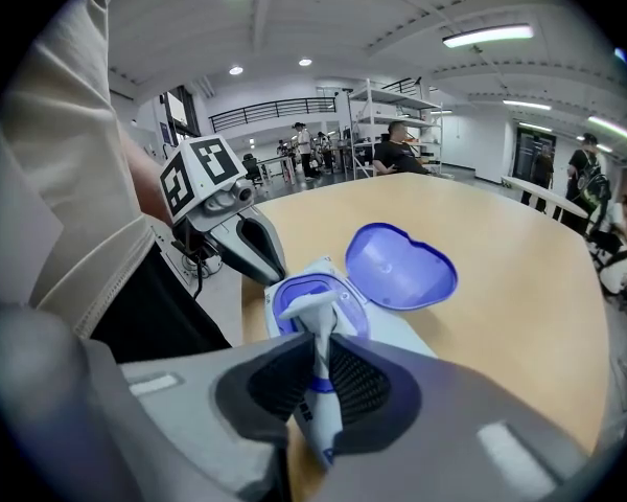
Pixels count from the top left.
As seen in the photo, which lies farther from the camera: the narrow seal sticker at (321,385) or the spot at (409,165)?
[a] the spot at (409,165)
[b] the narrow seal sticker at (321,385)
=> a
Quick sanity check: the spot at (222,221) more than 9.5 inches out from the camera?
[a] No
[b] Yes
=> a
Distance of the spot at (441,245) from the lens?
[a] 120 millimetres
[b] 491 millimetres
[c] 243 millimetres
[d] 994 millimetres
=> c
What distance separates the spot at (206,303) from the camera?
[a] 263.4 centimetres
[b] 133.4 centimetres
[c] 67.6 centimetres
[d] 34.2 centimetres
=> b
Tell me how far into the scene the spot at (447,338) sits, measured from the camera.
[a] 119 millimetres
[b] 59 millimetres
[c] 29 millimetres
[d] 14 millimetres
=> a
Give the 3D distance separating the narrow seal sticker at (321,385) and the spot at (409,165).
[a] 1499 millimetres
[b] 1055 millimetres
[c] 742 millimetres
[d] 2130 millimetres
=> d
